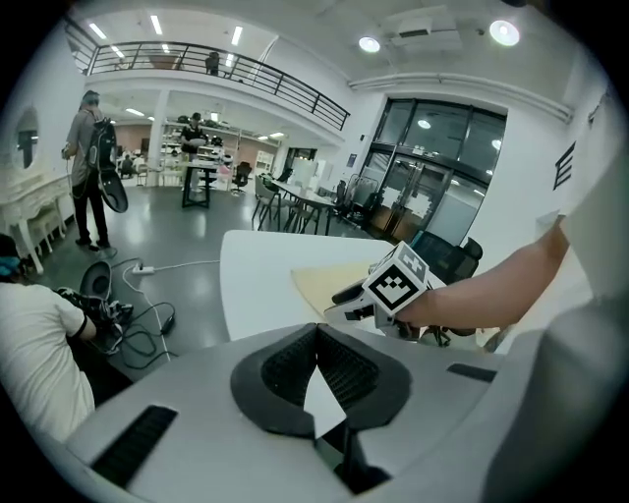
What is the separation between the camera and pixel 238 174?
4269mm

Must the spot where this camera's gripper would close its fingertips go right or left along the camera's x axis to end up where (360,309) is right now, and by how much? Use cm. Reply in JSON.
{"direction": "right", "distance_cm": 7.2}

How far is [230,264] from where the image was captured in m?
0.364

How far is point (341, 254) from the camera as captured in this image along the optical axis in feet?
2.145

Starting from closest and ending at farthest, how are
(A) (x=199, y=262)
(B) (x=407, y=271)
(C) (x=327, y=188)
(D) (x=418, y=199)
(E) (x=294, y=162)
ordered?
(B) (x=407, y=271), (A) (x=199, y=262), (D) (x=418, y=199), (C) (x=327, y=188), (E) (x=294, y=162)

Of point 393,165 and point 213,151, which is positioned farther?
point 393,165

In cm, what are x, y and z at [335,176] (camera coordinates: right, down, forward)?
(71.3, -268.0, 499.4)

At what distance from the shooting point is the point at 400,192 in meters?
3.628

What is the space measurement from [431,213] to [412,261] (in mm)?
4063

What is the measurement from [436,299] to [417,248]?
145.3cm

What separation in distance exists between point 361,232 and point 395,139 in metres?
3.117

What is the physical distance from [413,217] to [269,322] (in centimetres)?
425.4

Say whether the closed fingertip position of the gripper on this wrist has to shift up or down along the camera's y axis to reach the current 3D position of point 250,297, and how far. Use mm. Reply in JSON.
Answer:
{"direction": "down", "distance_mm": 48}

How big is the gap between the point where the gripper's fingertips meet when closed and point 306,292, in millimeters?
270

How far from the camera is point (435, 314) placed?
7.02 inches

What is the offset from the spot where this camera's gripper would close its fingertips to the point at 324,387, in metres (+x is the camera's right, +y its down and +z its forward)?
(0.007, 0.168, 0.080)

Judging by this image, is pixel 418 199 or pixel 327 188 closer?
pixel 418 199

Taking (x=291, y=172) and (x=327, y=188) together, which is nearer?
(x=291, y=172)

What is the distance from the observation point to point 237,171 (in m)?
4.193

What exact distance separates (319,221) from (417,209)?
258.3 centimetres

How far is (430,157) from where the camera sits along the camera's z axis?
2827 mm

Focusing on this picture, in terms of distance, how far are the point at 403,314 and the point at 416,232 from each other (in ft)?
13.409

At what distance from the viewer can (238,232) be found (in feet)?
1.722

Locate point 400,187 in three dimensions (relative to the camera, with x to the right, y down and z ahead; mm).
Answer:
(2350, -1770, 3624)

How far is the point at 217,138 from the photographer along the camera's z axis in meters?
2.867

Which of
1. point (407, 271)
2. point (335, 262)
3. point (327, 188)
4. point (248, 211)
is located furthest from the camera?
point (327, 188)

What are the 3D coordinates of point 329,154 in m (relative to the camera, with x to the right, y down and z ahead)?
(0.538, -3.712, 5.146)
